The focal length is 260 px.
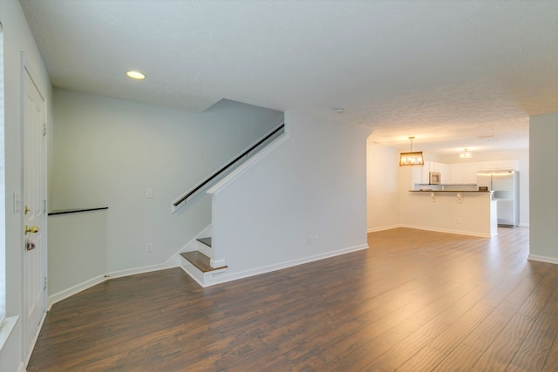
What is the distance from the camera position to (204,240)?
163 inches

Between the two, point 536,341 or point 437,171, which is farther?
point 437,171

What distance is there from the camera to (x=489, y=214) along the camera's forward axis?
6352mm

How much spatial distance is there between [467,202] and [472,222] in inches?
20.7

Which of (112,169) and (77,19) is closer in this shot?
(77,19)

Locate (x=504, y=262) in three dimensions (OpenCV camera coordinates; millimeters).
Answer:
(3717, 1265, 4238)

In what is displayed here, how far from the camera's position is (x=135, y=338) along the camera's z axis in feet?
7.07

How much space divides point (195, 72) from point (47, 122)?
5.43ft

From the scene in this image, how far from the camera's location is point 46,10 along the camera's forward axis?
176cm

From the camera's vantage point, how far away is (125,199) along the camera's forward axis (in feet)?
12.0

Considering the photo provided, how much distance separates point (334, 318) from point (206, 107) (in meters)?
3.32

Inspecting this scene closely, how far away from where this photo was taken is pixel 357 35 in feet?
6.56

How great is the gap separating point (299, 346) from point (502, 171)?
9.33 m

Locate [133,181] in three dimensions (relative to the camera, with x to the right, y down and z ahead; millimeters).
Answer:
(-2095, -63, 3709)

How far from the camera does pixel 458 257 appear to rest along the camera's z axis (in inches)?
180

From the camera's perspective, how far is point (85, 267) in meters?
3.17

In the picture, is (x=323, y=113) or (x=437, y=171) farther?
(x=437, y=171)

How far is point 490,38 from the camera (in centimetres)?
203

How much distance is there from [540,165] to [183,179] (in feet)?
19.3

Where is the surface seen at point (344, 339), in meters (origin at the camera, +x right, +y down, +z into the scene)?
(0.54, 1.27, 2.13)

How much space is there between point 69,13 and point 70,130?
195 cm

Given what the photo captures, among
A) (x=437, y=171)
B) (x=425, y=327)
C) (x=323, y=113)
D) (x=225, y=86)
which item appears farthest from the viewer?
(x=437, y=171)

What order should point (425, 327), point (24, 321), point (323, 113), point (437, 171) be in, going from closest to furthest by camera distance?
point (24, 321)
point (425, 327)
point (323, 113)
point (437, 171)
